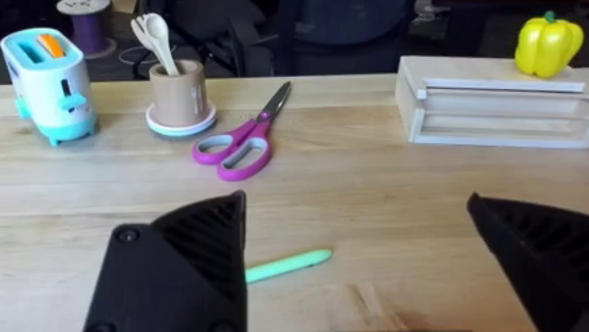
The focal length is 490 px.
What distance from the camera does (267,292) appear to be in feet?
1.223

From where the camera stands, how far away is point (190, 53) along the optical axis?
263.6 cm

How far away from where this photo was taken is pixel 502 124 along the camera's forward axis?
0.553 m

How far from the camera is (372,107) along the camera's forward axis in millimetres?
608

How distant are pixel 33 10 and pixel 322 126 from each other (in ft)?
10.677

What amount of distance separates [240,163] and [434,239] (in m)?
0.202

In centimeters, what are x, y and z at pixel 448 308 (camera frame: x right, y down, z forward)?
(11.1, 10.3, 36.9)

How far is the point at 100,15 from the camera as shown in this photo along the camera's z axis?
287.4cm

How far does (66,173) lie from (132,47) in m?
2.685

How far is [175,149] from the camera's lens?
0.528m

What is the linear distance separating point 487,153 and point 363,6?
1037 mm

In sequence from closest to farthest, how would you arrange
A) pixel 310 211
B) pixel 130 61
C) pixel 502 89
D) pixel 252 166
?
pixel 310 211, pixel 252 166, pixel 502 89, pixel 130 61

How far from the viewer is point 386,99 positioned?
627 mm

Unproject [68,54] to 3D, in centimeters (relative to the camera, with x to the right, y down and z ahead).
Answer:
(-24.2, -11.9, 50.6)

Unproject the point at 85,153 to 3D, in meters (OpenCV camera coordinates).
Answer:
(-0.228, -0.014, 0.517)

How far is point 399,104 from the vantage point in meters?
0.608

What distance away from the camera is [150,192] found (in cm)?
46.4

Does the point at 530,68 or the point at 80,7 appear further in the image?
the point at 80,7

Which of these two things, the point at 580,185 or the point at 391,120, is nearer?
the point at 580,185

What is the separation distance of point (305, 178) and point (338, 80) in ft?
0.747

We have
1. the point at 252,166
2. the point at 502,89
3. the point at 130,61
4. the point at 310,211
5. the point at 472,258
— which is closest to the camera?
the point at 472,258

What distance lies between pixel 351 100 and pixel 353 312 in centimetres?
32.1

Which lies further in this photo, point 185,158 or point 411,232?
point 185,158
